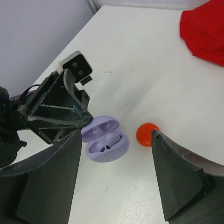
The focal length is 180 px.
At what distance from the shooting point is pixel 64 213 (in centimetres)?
10.2

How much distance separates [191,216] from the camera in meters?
0.073

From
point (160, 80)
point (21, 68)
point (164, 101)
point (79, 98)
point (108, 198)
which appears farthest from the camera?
point (21, 68)

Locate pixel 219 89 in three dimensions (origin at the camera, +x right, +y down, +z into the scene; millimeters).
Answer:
(216, -46, 357)

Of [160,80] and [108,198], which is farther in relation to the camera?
[160,80]

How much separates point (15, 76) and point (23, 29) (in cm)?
16.1

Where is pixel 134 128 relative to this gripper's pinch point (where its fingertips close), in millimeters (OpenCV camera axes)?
(46, 20, 245)

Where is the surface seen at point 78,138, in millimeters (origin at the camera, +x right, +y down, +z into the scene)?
(-25, 20, 137)

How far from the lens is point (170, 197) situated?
0.096 meters

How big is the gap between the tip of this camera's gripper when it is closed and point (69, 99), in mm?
110

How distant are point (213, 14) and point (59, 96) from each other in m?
0.345

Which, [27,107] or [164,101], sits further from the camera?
[164,101]

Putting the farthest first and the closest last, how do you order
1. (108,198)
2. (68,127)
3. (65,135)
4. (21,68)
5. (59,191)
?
(21,68)
(108,198)
(65,135)
(68,127)
(59,191)

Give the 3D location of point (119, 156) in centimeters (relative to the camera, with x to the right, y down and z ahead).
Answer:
(0.8, 4.9, 20.1)

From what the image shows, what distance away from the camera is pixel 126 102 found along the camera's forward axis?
43.7 cm

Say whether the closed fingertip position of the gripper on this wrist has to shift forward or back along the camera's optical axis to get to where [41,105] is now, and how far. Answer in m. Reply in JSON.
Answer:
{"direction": "forward", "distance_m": 0.081}

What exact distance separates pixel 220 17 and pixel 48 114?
360 mm

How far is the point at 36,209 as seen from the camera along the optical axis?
70 millimetres

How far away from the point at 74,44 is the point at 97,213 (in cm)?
55.3

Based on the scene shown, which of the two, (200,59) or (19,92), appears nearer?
(200,59)

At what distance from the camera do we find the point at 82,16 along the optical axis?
0.737m

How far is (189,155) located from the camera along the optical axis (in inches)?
3.52

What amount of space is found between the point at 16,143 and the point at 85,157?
0.494ft

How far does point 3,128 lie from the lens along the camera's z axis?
0.948 feet

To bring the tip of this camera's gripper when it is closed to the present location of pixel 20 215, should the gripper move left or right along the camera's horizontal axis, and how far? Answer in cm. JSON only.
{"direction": "left", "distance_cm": 3.5}

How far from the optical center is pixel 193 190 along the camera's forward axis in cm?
6.7

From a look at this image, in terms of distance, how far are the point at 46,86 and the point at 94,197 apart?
9.11 inches
